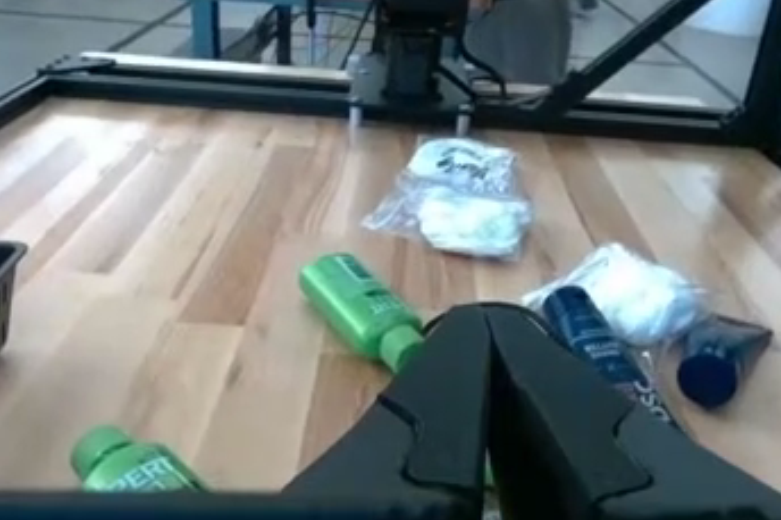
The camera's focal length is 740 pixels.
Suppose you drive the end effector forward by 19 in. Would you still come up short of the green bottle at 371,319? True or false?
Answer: False
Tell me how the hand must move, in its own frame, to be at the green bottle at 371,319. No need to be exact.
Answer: 3 cm left / 12 cm down / 25 cm forward
